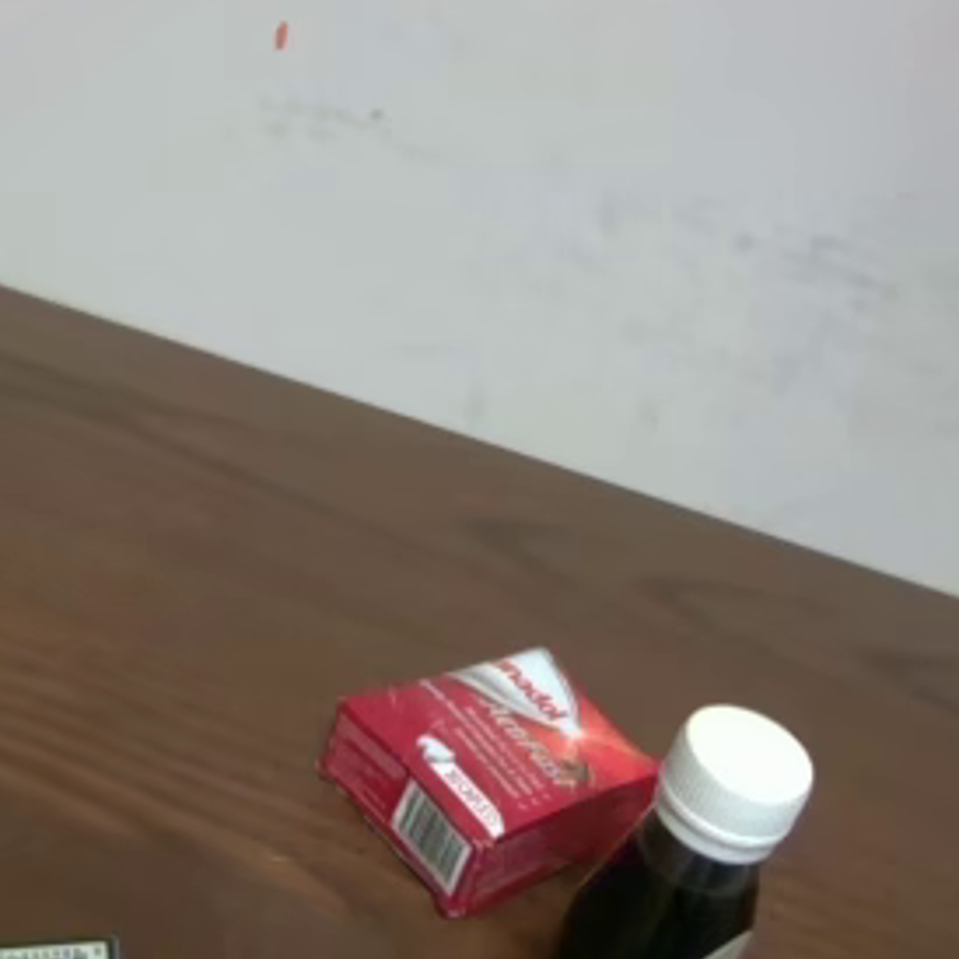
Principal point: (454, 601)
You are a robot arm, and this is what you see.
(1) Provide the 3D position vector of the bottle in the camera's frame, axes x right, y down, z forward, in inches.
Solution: (1.7, 3.0, 10.1)
